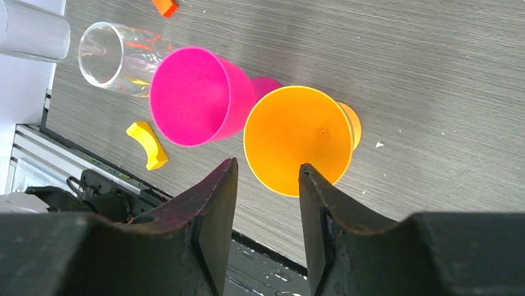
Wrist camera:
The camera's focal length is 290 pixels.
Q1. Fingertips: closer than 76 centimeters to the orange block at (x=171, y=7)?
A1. Yes.

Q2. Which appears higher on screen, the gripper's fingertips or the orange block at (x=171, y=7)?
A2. The orange block at (x=171, y=7).

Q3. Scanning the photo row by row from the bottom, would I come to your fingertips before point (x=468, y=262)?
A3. No.

